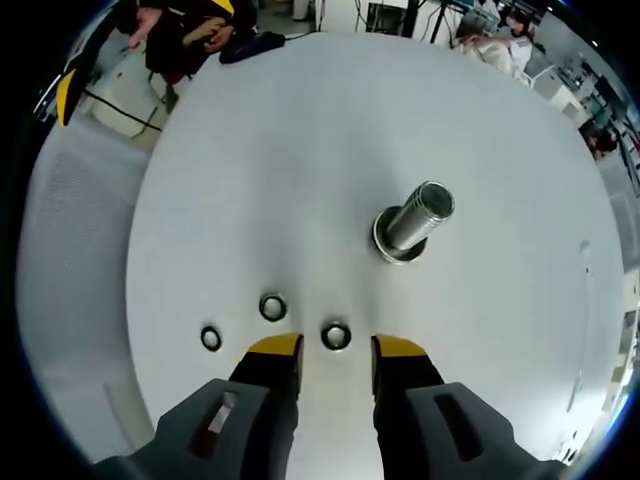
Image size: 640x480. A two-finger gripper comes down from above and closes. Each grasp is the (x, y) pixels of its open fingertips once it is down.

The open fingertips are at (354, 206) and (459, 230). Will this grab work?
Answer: Yes

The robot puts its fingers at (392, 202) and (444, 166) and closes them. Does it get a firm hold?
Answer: No

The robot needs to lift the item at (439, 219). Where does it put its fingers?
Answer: [[398, 175], [421, 284]]

